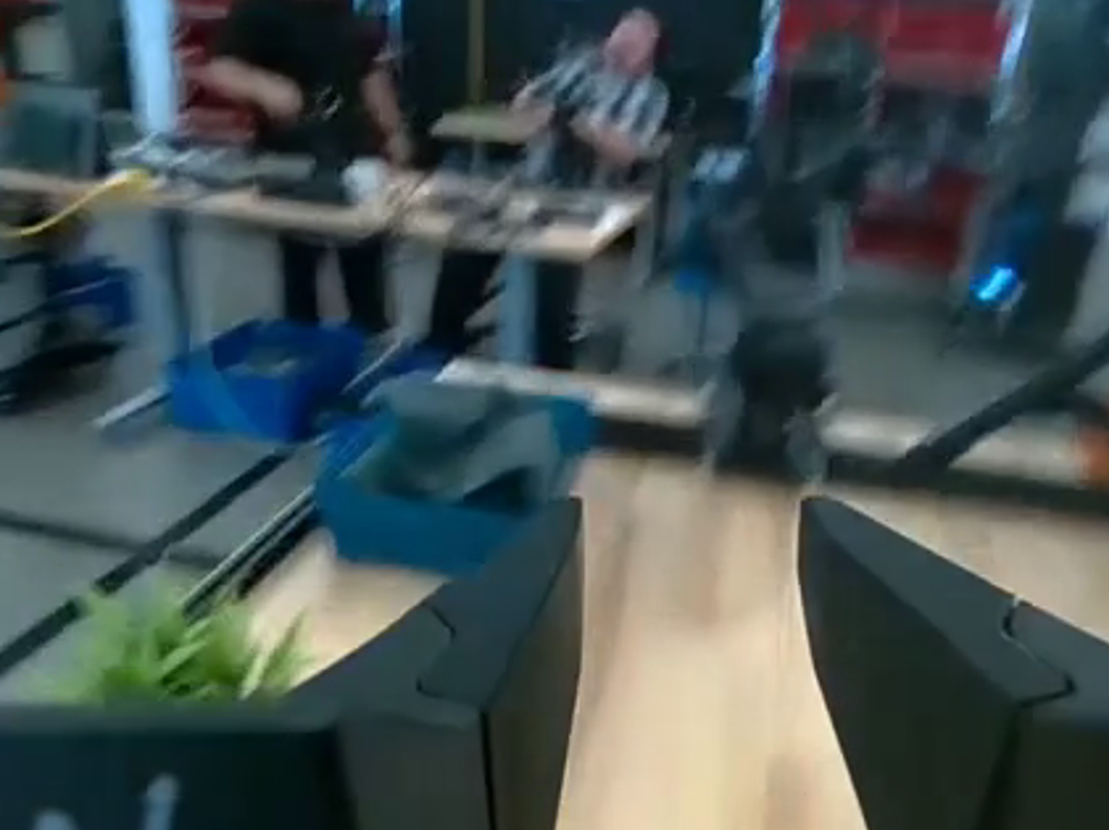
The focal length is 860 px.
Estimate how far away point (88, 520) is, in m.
2.188
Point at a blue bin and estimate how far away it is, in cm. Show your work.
Position in the image: (227, 399)
Opposite edges: (167, 372), (342, 387)
Size in pixels = √((342 - 167)² + (387 - 372)²) = 176 px
Actual size ≈ 54.6 cm
Distance from the camera = focal length · actual size / size in pixels = 860 · 54.6 / 176 = 266.8 cm
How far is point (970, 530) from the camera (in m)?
0.799
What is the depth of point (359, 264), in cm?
297.4
